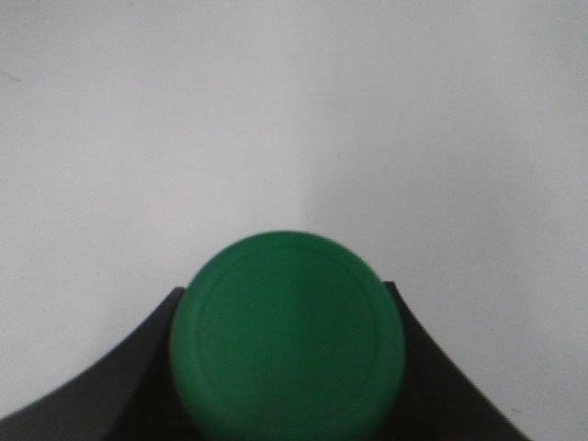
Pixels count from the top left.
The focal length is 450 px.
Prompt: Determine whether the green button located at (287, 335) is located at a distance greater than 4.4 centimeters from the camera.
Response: yes

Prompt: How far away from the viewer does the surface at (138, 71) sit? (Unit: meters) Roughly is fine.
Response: 0.21 meters

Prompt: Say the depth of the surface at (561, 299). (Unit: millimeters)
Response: 160 millimeters

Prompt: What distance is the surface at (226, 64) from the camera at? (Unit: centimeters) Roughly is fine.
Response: 21 centimeters

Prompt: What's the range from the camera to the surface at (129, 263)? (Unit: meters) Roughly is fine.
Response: 0.16 meters

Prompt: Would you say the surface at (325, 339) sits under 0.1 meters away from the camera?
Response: yes

